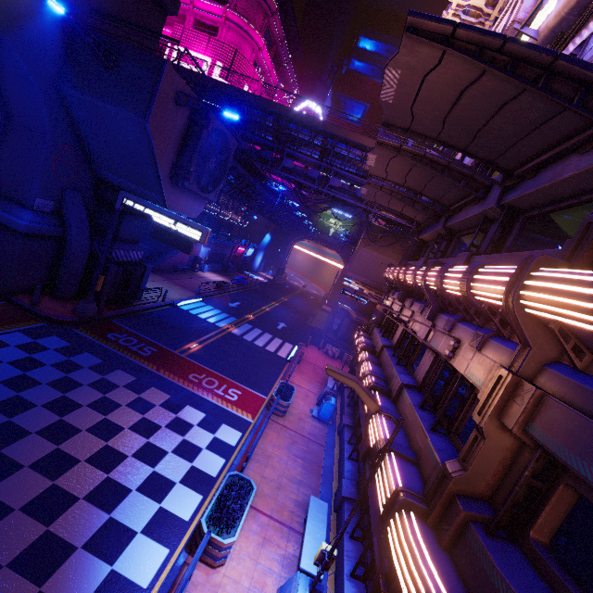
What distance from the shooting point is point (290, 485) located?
1108cm

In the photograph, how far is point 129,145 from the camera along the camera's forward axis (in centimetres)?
1491

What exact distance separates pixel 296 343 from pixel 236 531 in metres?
20.7

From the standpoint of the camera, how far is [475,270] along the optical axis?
6277 mm

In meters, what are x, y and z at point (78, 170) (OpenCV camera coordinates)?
(-12.22, -7.08, 16.61)

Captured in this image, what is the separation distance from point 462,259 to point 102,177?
771 inches

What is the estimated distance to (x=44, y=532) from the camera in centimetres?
695

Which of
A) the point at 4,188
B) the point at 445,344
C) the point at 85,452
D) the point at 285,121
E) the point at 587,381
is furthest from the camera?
the point at 285,121

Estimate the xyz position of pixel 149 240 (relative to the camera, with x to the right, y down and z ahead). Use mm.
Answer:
(-16856, -6434, 34031)

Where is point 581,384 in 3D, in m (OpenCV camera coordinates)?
(3.87, 1.19, 4.02)

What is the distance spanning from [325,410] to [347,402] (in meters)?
2.52

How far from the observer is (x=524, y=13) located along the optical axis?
9.95 m

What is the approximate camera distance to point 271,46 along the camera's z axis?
4556 cm

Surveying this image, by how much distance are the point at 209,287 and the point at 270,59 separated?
3678 cm

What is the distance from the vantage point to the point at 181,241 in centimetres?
1526

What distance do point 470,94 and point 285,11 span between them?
68.3 m

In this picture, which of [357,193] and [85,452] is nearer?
[85,452]

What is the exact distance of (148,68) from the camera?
1315 centimetres

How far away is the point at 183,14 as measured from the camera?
39781 millimetres

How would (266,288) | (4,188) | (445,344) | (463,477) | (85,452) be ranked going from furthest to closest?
(266,288) > (4,188) > (85,452) > (445,344) > (463,477)

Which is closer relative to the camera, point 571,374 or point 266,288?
point 571,374

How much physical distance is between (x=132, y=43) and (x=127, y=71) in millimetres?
5195
